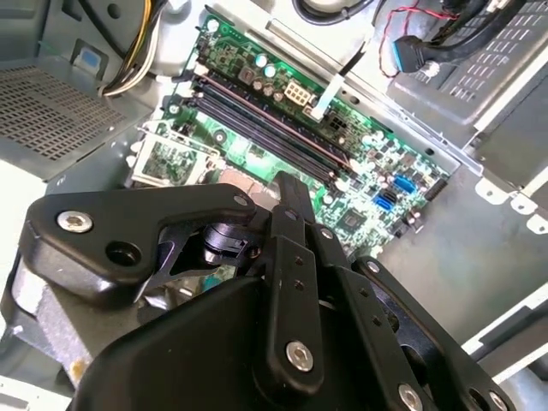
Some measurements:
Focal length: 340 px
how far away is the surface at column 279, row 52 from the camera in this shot 10.5 inches
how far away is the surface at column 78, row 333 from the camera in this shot 2.4 inches
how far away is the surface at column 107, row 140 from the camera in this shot 8.6 inches
